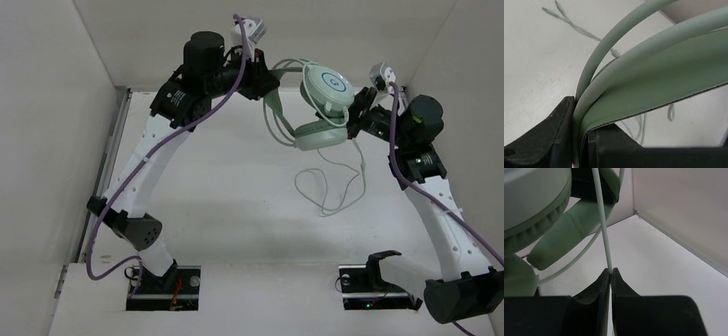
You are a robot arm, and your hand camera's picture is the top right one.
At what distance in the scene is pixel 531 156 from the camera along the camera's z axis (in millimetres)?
70

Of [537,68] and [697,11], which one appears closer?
[537,68]

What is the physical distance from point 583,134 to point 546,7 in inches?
24.49

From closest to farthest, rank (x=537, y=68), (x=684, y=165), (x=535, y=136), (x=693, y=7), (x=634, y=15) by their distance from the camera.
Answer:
(x=684, y=165), (x=535, y=136), (x=634, y=15), (x=537, y=68), (x=693, y=7)

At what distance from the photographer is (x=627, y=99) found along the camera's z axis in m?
0.103

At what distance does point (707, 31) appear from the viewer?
0.091m

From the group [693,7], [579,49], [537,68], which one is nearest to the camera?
[537,68]

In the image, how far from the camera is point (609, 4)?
73.4 cm

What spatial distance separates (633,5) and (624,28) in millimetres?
673

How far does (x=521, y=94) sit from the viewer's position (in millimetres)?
561

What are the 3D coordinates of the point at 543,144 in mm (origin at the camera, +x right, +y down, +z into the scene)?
(-22, 19, 82)

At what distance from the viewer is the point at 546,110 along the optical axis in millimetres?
567

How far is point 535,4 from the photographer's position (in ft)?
2.148

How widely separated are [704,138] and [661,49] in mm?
631

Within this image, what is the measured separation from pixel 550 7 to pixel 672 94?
63.3 centimetres

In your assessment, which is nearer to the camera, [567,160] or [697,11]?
[567,160]

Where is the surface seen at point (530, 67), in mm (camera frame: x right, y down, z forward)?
(-194, -37, 589)

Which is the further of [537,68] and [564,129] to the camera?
[537,68]

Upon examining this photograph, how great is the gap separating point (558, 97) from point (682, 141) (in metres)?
0.314

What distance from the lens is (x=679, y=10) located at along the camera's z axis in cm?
81.2

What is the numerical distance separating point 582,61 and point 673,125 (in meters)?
0.269

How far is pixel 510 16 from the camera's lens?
62.0 centimetres

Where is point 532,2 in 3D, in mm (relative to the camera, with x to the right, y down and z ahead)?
(-213, -208, 655)
